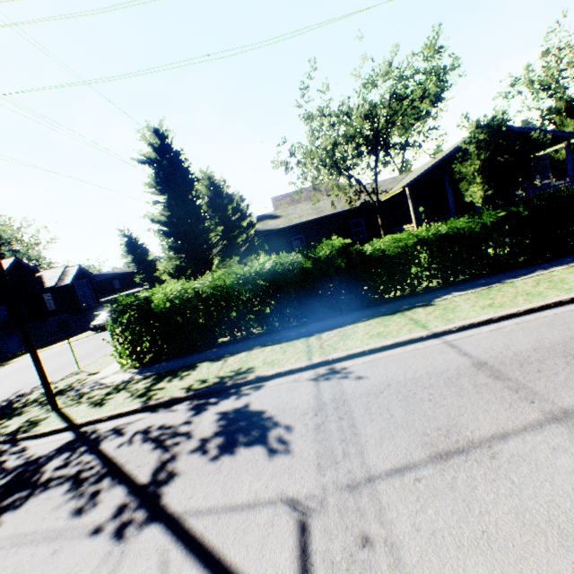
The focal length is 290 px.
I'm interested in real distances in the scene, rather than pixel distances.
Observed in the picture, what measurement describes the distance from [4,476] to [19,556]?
290 cm

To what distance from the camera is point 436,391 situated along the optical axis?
169 inches

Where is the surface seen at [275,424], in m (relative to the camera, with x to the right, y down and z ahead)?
(-0.18, 2.20, 4.58)

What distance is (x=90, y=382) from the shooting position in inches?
385

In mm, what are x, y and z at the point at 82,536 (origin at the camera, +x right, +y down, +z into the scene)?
(-2428, 2959, 3400)

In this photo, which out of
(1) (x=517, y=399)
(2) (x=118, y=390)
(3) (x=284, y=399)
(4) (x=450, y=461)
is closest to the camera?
(4) (x=450, y=461)

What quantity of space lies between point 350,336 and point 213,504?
188 inches

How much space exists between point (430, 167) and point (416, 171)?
5.03 metres

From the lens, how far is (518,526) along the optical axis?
2.29 m

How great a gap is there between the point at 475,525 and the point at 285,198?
47553 millimetres

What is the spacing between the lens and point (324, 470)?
3387 mm

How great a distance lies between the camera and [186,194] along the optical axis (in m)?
15.4

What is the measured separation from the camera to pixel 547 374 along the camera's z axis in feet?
13.1

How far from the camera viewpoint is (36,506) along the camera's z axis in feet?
13.8

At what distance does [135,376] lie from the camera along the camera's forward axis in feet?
29.7

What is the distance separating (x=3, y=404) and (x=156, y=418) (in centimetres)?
914

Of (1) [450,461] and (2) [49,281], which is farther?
(2) [49,281]

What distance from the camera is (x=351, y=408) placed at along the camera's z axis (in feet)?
14.6

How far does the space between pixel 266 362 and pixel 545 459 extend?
17.2ft

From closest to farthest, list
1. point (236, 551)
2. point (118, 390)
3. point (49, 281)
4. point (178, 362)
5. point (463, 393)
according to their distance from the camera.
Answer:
point (236, 551)
point (463, 393)
point (118, 390)
point (178, 362)
point (49, 281)

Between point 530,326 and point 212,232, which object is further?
point 212,232

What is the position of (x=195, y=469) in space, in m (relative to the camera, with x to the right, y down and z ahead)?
(-1.28, 2.57, 4.04)

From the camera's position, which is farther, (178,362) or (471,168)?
(471,168)
